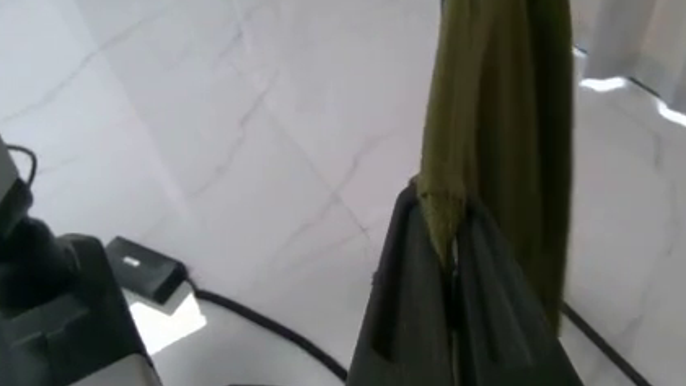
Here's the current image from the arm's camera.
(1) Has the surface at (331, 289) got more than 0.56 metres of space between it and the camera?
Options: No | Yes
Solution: Yes
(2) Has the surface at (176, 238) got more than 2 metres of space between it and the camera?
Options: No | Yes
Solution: No
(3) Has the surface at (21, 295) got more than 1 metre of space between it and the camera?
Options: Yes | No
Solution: No
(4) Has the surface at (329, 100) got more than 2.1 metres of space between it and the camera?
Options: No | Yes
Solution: No
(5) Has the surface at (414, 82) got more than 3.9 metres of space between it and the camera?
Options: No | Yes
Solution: No
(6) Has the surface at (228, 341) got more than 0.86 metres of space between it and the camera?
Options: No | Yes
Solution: Yes
